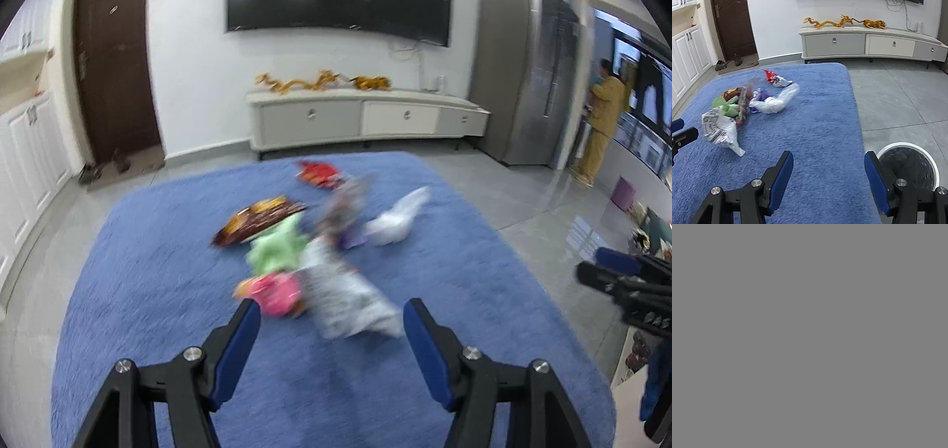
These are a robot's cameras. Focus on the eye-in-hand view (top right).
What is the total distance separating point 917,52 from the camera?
123.9 cm

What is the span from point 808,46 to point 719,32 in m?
1.793

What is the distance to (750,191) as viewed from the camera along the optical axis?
68 millimetres

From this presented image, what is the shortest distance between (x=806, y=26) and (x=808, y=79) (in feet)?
4.395

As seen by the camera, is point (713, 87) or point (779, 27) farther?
point (779, 27)

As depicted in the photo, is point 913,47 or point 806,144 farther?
point 913,47

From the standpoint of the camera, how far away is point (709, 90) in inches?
18.77

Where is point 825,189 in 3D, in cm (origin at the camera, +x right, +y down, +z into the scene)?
(1.9, 10.6, 18.1)

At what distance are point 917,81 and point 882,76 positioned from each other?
0.400 m

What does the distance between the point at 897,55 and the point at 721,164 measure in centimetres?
169.8

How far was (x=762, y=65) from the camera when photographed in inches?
69.29

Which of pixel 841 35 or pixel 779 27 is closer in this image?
pixel 841 35

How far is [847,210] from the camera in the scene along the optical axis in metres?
0.153

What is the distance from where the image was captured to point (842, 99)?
318mm

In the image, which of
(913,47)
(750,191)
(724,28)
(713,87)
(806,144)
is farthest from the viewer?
(724,28)

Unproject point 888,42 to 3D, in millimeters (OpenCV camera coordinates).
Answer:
(779, -722, 1230)

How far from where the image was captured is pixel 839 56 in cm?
138.8

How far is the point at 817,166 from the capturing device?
21.0cm

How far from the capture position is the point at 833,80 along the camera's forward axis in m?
0.378

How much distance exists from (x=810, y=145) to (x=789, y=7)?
1589mm

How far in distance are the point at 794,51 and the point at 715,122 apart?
157.8 cm

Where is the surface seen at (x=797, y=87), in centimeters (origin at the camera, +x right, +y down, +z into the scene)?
(-2.5, -4.9, 29.8)

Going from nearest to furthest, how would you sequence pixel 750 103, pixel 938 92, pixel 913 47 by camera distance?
pixel 750 103 → pixel 938 92 → pixel 913 47
